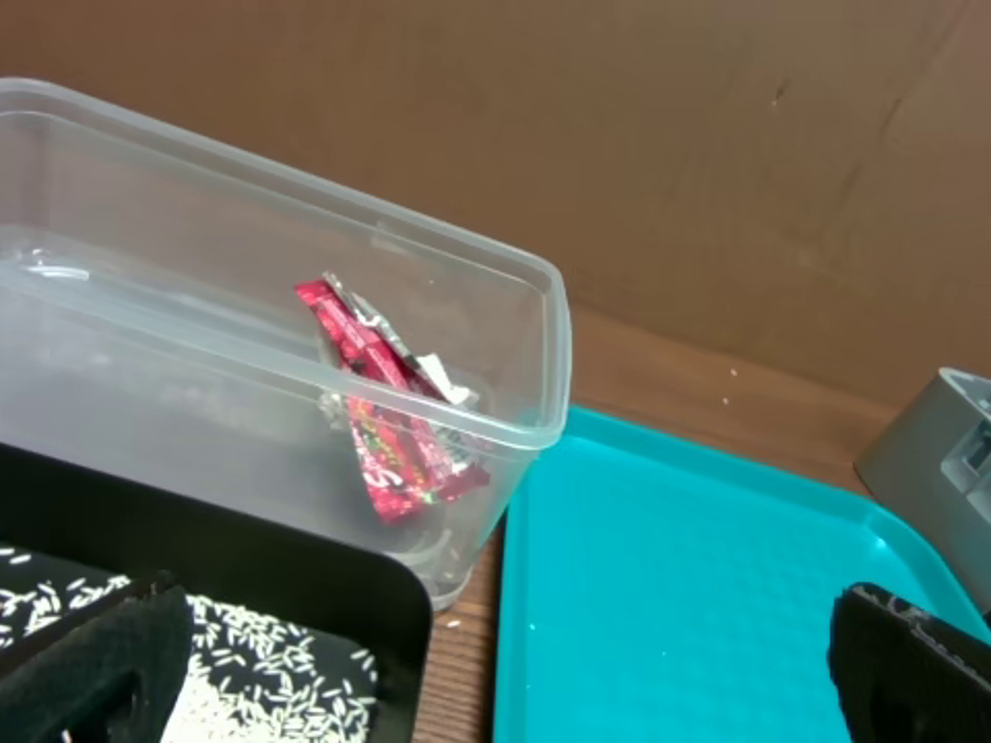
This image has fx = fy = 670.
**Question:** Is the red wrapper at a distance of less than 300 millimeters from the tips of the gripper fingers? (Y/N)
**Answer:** Y

